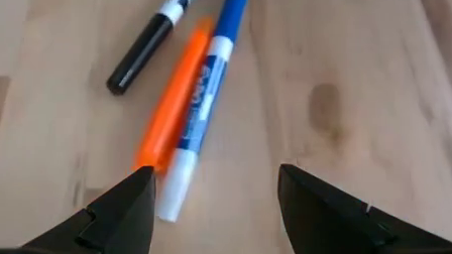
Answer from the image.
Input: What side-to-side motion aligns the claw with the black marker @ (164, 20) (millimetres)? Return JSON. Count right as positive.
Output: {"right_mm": -24}
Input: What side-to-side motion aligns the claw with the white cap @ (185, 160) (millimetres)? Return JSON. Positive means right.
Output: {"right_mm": -13}
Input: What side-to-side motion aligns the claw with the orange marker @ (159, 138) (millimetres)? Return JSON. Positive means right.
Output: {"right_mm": -24}
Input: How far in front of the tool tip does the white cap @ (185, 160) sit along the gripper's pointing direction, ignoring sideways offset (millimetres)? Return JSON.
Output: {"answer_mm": 28}
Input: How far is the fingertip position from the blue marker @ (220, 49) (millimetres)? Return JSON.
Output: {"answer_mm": 72}
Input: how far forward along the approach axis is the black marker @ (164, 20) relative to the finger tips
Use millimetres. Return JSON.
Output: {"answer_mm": 76}
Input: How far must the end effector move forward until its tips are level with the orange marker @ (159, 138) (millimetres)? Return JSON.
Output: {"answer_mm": 34}
